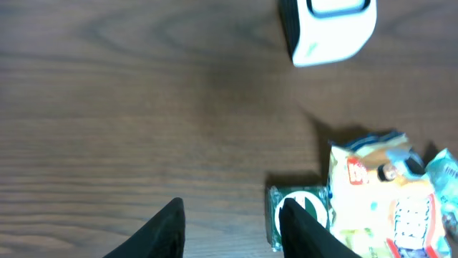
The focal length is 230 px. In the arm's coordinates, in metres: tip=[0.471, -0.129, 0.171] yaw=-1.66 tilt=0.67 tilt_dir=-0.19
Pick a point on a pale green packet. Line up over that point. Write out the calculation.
Pale green packet: pixel (442, 165)
Going straight down, the gripper lands at: (216, 190)
Gap right in the image ≈ 0.255 m
Gap up in the image ≈ 0.030 m
Image right, in the arm's axes = (cos(yaw), sin(yaw)) = (cos(-1.66), sin(-1.66)) = (-0.089, -0.996)
Image up, in the arm's axes = (-sin(yaw), cos(yaw)) = (0.996, -0.089)
Move = gap right · image right + gap up · image up = 0.255 · (-0.089, -0.996) + 0.030 · (0.996, -0.089) = (0.007, -0.257) m
New position = tip + move = (0.471, -0.129) + (0.007, -0.257) = (0.478, -0.386) m
Length of the move = √(0.007² + (-0.257)²) = 0.257 m
Lined up before moving (within 0.02 m)? 0.257 ≥ 0.02, so no
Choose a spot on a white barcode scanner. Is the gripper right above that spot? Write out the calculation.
White barcode scanner: pixel (328, 25)
Going straight down, the gripper lands at: (216, 190)
Gap right in the image ≈ 0.109 m
Gap up in the image ≈ 0.170 m
Image right, in the arm's axes = (cos(yaw), sin(yaw)) = (cos(-1.66), sin(-1.66)) = (-0.089, -0.996)
Image up, in the arm's axes = (-sin(yaw), cos(yaw)) = (0.996, -0.089)
Move = gap right · image right + gap up · image up = 0.109 · (-0.089, -0.996) + 0.170 · (0.996, -0.089) = (0.160, -0.124) m
New position = tip + move = (0.471, -0.129) + (0.160, -0.124) = (0.631, -0.253) m
Length of the move = √(0.160² + (-0.124)²) = 0.202 m
Lined up (within 0.02 m)? 0.202 ≥ 0.02, so no
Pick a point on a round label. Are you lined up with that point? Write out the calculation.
Round label: pixel (309, 201)
Going straight down, the gripper lands at: (216, 190)
Gap right in the image ≈ 0.097 m
Gap up in the image ≈ -0.009 m
Image right, in the arm's axes = (cos(yaw), sin(yaw)) = (cos(-1.66), sin(-1.66)) = (-0.089, -0.996)
Image up, in the arm's axes = (-sin(yaw), cos(yaw)) = (0.996, -0.089)
Move = gap right · image right + gap up · image up = 0.097 · (-0.089, -0.996) + (-0.009) · (0.996, -0.089) = (-0.018, -0.096) m
New position = tip + move = (0.471, -0.129) + (-0.018, -0.096) = (0.453, -0.225) m
Length of the move = √((-0.018)² + (-0.096)²) = 0.098 m
Lined up (within 0.02 m)? 0.098 ≥ 0.02, so no
